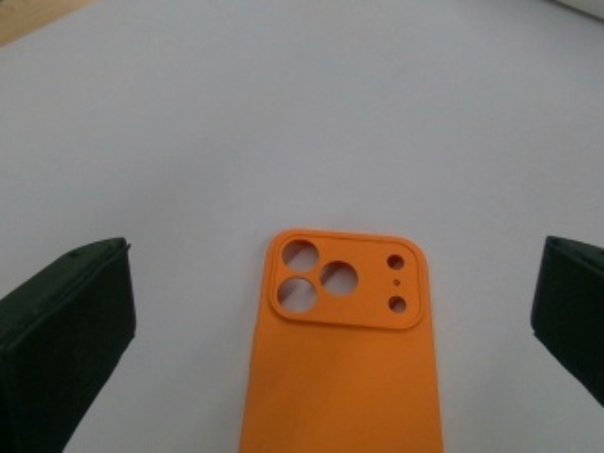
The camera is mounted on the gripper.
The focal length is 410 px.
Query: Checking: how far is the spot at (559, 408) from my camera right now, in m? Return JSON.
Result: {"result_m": 0.171}
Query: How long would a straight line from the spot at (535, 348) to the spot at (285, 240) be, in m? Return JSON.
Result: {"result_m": 0.121}
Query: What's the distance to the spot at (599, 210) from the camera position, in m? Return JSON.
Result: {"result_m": 0.223}
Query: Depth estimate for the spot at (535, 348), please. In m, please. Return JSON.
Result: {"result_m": 0.183}
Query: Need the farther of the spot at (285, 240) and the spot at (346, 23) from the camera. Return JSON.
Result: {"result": "spot at (346, 23)"}
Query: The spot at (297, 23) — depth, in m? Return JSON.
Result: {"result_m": 0.303}
